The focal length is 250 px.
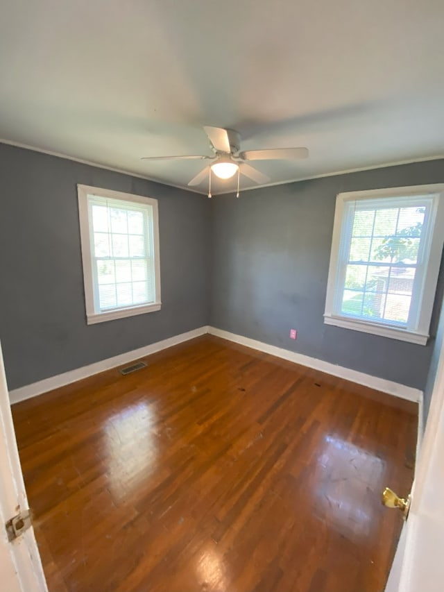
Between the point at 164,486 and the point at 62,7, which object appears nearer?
the point at 62,7

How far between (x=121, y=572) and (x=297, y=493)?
104cm

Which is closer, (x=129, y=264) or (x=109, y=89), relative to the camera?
(x=109, y=89)

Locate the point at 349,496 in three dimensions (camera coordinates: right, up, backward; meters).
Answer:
(0.81, -1.27, -1.55)

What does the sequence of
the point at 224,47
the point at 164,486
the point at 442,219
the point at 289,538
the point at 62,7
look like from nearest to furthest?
the point at 62,7 → the point at 224,47 → the point at 289,538 → the point at 164,486 → the point at 442,219

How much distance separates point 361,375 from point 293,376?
0.76 meters

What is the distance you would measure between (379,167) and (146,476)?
3401mm

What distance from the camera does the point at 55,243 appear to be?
2461 millimetres

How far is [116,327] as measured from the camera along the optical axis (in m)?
3.07

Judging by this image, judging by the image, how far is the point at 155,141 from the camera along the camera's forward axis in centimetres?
204

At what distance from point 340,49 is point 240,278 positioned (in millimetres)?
2877

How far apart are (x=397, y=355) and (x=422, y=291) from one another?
0.71 metres

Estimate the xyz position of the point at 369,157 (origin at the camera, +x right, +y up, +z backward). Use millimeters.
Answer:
(1391, 1303, -2312)

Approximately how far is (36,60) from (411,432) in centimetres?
355

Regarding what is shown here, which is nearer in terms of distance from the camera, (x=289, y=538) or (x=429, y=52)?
(x=429, y=52)

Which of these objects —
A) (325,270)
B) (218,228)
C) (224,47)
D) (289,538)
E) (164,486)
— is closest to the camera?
(224,47)

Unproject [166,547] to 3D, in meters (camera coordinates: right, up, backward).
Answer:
(-0.28, -1.29, -1.25)

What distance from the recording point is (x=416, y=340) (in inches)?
96.3

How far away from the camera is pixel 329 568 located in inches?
46.9

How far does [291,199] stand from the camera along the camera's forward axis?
10.3 feet

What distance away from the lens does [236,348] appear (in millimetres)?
3756

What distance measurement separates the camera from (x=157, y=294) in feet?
11.3

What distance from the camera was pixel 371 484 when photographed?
1.63 m
